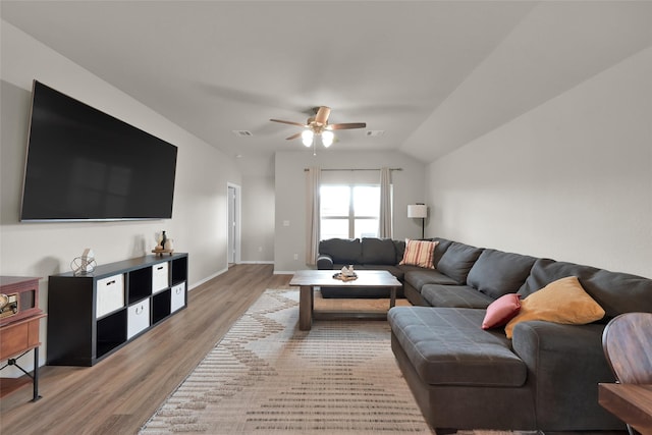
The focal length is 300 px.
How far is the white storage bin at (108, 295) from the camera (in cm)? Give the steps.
Endpoints: (123, 274), (96, 317)
Real span: about 45.6 cm
Apparent span = sqrt((123 - 96)^2 + (317 - 274)^2) = 51 px
Depth = focal length * real span / apparent span = 300 * 45.6 / 51 = 268.2 cm
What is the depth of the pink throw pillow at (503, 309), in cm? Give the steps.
Endpoints: (481, 327), (520, 297)
Real span: about 34.4 cm
Apparent span = sqrt((520 - 481)^2 + (327 - 297)^2) = 49 px
Depth = focal length * real span / apparent span = 300 * 34.4 / 49 = 210.6 cm
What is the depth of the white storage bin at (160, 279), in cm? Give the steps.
Endpoints: (160, 263), (160, 291)
Real span: about 32.3 cm
Apparent span = 291 - 263 = 28 px
Depth = focal length * real span / apparent span = 300 * 32.3 / 28 = 346.1 cm
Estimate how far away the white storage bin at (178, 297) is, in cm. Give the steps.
Endpoints: (184, 281), (171, 313)
Real span: about 44.1 cm
Apparent span = sqrt((184 - 171)^2 + (313 - 281)^2) = 35 px
Depth = focal length * real span / apparent span = 300 * 44.1 / 35 = 378.0 cm
